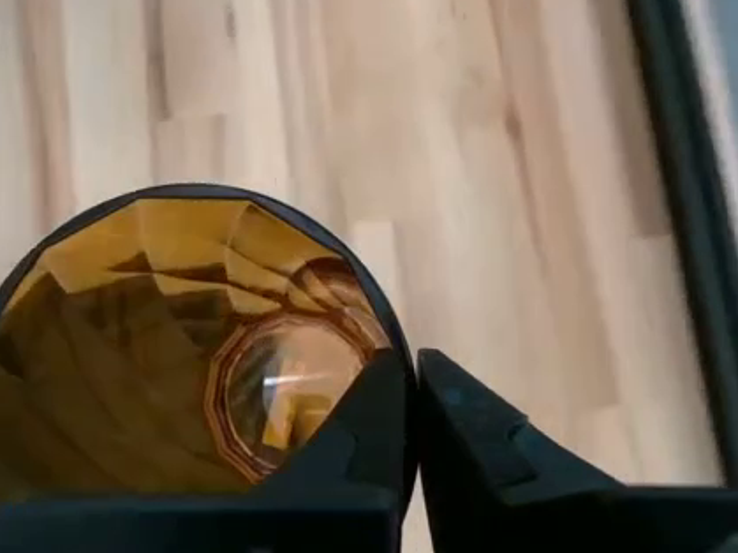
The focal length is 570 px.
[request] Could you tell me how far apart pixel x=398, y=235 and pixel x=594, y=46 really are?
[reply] 0.139 m
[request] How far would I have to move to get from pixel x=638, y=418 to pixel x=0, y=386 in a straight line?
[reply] 0.257 m
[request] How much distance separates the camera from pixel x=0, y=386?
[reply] 0.109 m
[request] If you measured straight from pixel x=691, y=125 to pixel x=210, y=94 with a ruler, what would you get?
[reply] 0.236 m
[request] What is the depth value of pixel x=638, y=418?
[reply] 0.268 m
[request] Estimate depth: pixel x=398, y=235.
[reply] 0.284 m
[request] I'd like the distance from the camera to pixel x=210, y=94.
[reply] 0.297 m
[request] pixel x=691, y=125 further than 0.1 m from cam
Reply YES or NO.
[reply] YES
